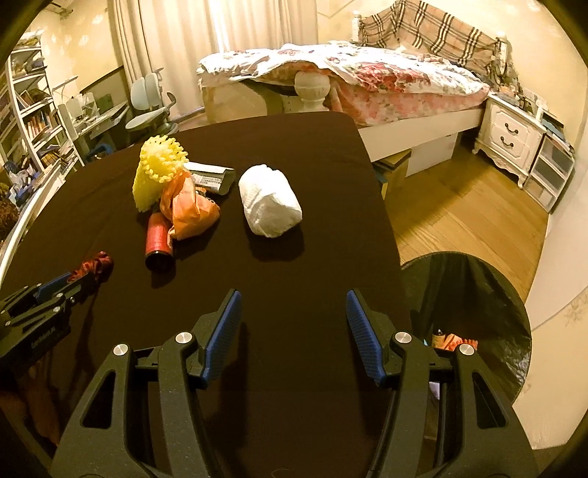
the white wad at (269,204) camera depth:
142 millimetres
farther object (the bed at (368,81) | the point at (440,207)):
The point at (440,207)
pixel of the black bag:
(474,291)
